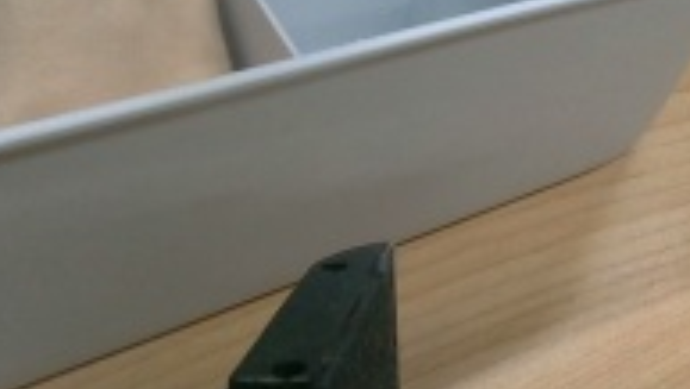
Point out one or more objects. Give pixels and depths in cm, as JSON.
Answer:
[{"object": "folded tan cloth", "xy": [91, 1], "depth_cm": 16.9}]

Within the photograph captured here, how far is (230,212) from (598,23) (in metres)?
0.082

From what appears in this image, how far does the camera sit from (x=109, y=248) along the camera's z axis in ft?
0.475

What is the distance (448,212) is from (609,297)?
4.9 cm

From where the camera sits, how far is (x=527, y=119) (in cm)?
17.6

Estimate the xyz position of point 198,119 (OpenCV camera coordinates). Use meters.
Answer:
(-0.021, -0.011, 0.128)

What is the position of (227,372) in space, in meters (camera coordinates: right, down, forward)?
(-0.026, 0.040, 0.180)

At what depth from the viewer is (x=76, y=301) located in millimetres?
154

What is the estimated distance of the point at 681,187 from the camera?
223mm

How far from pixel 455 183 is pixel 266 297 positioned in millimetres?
53

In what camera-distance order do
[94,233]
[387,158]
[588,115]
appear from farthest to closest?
[588,115] > [387,158] > [94,233]

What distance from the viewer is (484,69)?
0.152 metres

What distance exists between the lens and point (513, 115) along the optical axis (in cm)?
17.2

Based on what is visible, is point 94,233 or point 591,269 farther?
point 591,269

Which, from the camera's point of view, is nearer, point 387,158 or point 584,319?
point 387,158

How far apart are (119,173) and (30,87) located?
4.7cm

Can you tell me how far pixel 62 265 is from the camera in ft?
0.471

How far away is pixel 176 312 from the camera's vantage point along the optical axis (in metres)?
0.175
